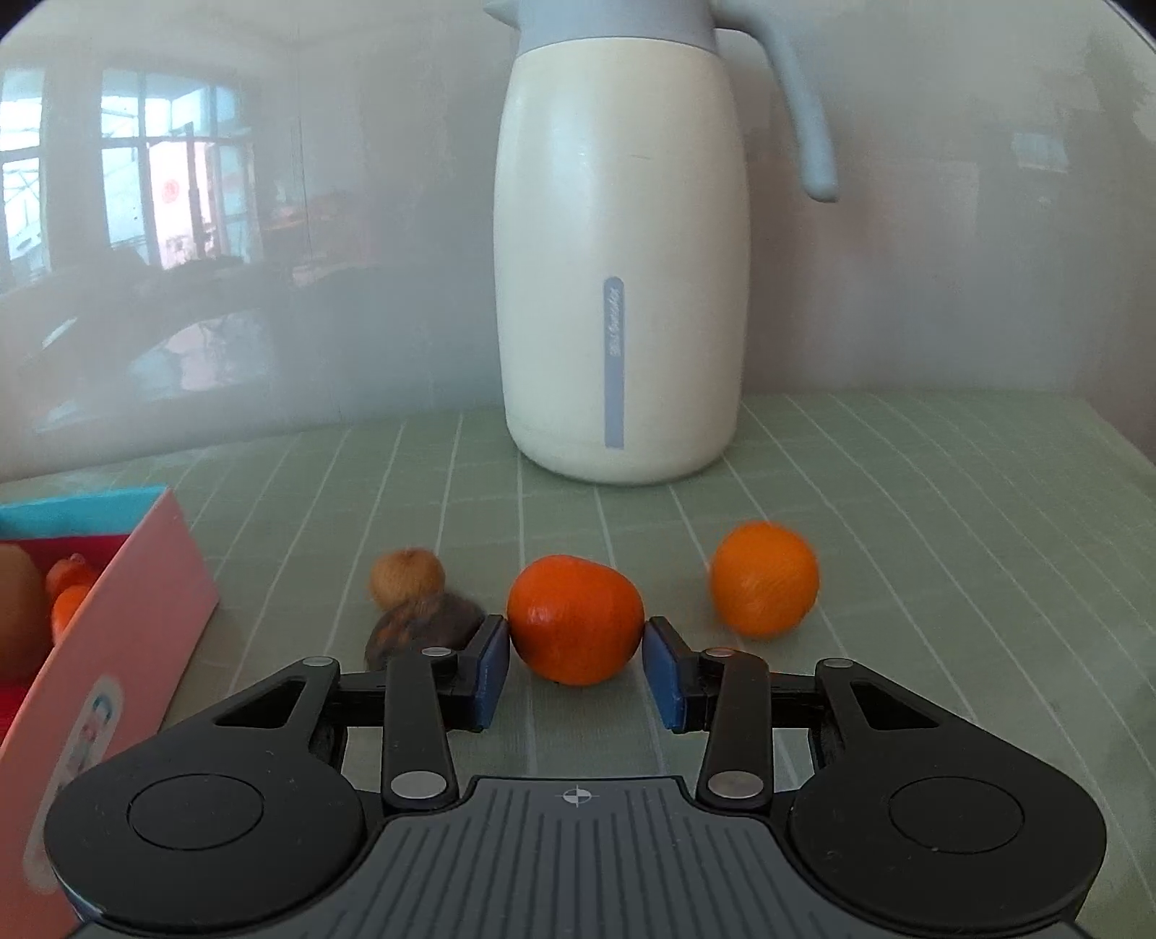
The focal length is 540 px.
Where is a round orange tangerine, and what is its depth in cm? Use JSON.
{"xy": [575, 618], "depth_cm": 13.1}
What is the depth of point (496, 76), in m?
0.254
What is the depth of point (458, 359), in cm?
35.2
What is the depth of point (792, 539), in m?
0.171
